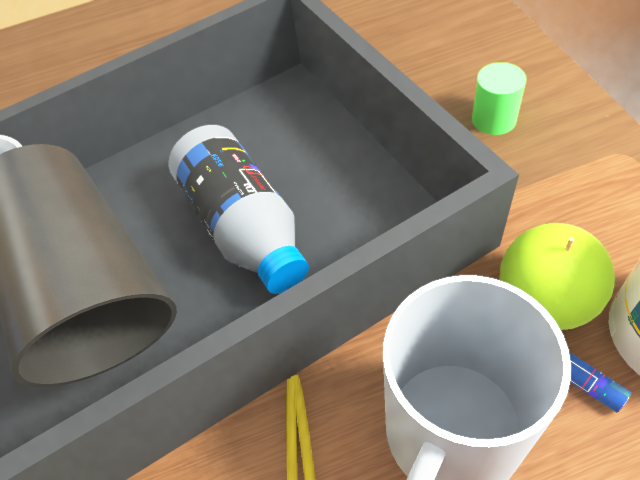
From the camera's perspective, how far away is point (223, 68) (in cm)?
48.4

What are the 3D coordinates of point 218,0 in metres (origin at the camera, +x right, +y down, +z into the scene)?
(-0.104, -0.245, 0.599)

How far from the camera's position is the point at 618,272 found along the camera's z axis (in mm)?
380

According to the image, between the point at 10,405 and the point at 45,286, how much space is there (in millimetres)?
146

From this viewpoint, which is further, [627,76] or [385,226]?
[627,76]

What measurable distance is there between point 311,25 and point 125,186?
0.638 ft

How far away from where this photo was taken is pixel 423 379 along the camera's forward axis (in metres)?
0.349

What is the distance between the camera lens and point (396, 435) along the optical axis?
286 millimetres

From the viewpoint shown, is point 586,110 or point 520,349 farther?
point 586,110

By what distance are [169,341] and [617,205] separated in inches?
12.60

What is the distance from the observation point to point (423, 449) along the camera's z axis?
0.801 feet

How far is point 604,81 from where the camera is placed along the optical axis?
5.873ft

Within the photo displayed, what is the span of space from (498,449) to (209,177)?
24.7cm

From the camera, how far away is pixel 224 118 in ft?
1.624

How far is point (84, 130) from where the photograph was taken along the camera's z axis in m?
0.454

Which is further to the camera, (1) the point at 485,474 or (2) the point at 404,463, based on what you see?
(2) the point at 404,463

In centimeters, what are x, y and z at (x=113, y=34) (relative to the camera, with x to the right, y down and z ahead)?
(-20.7, -20.6, 58.5)
